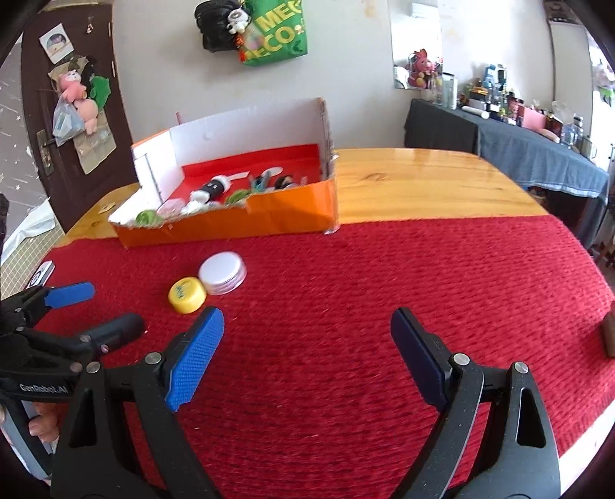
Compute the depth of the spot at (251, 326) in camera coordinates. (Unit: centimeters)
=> 15.4 cm
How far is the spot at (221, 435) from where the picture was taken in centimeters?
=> 9.5 cm
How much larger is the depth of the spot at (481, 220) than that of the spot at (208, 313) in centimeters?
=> 11.2 cm
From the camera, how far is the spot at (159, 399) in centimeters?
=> 4.7 cm
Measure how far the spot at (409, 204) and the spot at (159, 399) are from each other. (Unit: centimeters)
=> 28.5 cm
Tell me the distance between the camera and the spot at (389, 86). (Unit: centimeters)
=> 100.5 cm
